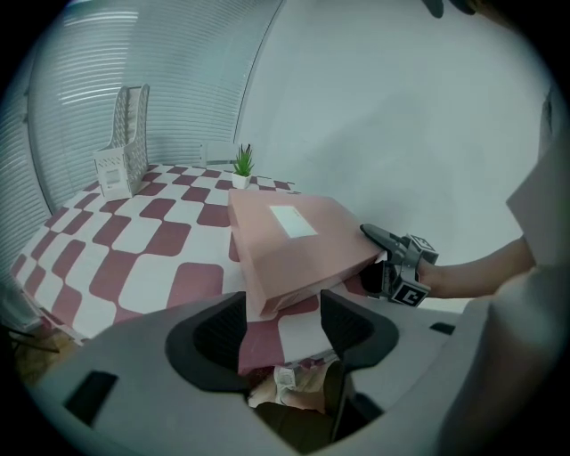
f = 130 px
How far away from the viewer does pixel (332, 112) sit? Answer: roughly 0.614 meters
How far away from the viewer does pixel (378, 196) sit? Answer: roughly 0.619 meters
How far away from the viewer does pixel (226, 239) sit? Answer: roughly 0.241 meters
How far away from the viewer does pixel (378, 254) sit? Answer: roughly 0.233 meters
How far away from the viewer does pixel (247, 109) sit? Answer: roughly 0.654 meters
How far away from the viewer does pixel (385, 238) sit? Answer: roughly 0.233 meters
